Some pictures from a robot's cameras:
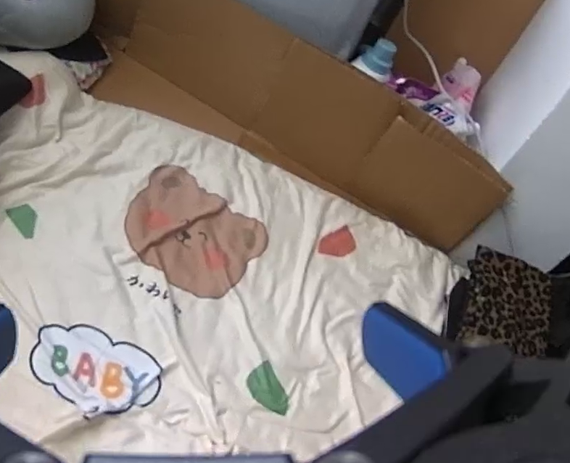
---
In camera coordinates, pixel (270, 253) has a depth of 79.1 cm.
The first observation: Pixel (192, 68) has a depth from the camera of 92.7 cm.
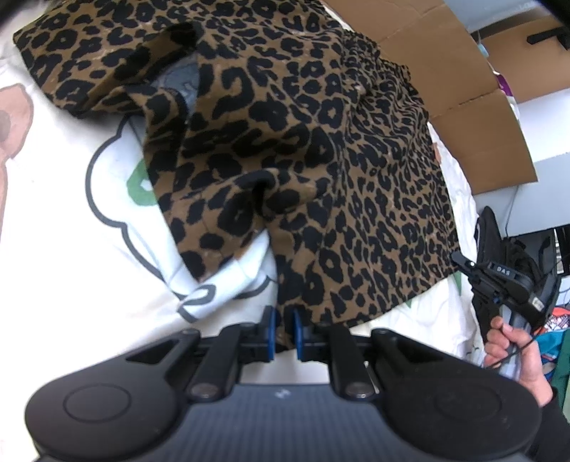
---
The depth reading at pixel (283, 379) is 16.0 cm.
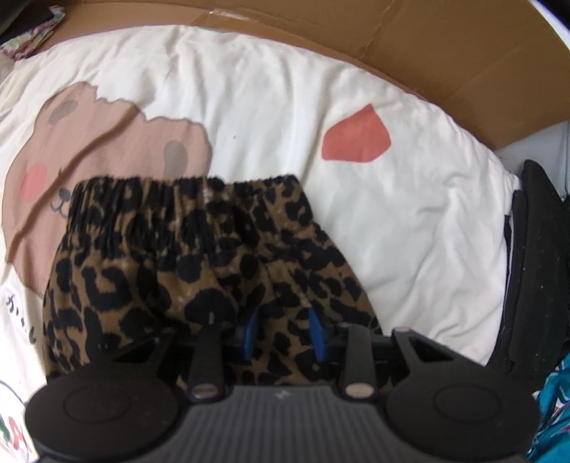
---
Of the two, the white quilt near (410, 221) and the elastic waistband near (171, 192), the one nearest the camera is the elastic waistband.
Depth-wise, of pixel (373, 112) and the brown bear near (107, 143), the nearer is the brown bear near (107, 143).
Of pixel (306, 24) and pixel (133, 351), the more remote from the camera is pixel (306, 24).
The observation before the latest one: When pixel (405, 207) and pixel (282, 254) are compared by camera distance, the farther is pixel (405, 207).
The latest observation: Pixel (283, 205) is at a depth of 17.5 cm.
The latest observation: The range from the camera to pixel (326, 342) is 9.5 cm.
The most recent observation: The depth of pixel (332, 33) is 24.2 cm.
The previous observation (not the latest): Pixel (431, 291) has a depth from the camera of 32.1 cm.
